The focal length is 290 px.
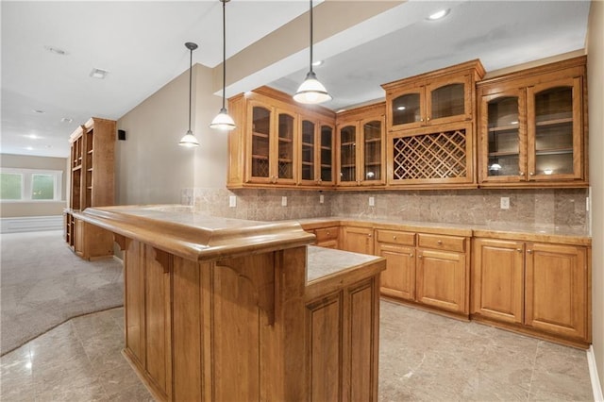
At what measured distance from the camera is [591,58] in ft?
7.06

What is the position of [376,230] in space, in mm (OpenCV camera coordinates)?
(879, 353, 3443)

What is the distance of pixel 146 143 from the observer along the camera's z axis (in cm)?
422

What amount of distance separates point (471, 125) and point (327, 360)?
9.30ft

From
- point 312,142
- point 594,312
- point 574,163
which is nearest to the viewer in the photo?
point 594,312

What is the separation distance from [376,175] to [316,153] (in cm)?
87

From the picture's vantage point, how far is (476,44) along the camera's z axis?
2.68 m

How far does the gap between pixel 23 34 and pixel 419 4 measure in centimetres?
332

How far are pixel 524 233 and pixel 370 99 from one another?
2664 mm

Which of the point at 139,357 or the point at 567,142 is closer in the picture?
the point at 139,357

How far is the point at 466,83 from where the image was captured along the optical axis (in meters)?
2.97

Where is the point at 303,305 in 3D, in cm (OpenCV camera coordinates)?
(0, 36, 100)

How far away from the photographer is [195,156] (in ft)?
10.3

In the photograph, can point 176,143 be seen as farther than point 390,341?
Yes

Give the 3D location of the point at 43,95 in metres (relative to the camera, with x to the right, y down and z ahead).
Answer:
(-3.67, -1.50, 4.13)

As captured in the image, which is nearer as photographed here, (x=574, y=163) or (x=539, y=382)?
(x=539, y=382)

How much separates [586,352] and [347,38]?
3012 millimetres

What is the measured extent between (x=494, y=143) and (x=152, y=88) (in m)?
4.18

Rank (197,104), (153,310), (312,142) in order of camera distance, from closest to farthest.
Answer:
(153,310), (197,104), (312,142)

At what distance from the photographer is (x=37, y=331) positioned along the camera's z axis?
2.53m

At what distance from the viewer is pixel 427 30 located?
8.06ft

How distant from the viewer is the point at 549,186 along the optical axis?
262 cm

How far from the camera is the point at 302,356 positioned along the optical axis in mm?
1005
